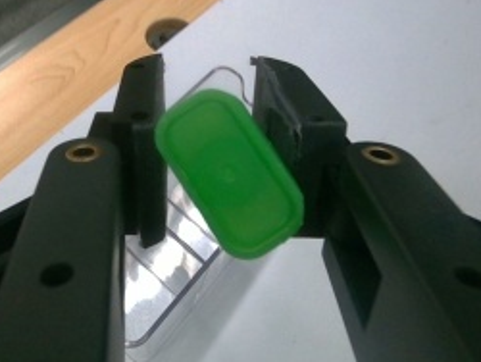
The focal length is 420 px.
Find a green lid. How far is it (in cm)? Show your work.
Location: (218, 155)
Edges: (185, 101), (277, 243)
Size in pixels = √((277 - 185)² + (243 - 101)²) = 169 px
Real size ≈ 3.3 cm
Distance from the camera = focal length × real size / size in pixels = 420 × 3.3 / 169 = 8.2 cm
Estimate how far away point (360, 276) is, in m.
0.07
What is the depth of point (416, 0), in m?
0.41
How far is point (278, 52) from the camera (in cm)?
36.4
